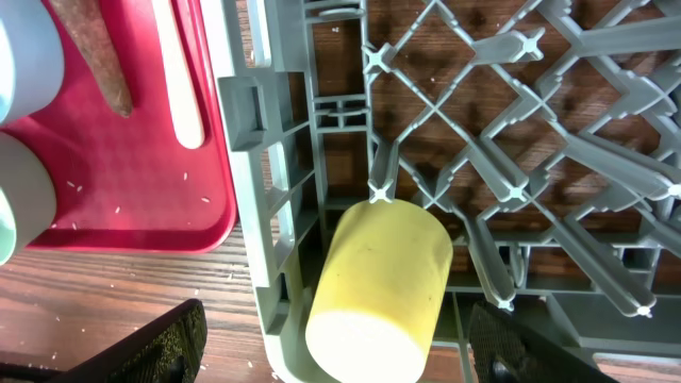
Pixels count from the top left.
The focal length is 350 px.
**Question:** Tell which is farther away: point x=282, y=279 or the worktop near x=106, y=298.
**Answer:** the worktop near x=106, y=298

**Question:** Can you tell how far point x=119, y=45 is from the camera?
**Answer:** 23.6 cm

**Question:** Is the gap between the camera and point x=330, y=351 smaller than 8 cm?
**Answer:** no

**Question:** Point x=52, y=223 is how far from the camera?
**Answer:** 30.4 cm

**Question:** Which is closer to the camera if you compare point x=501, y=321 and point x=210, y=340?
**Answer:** point x=501, y=321

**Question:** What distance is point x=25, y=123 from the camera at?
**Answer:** 27.6 cm

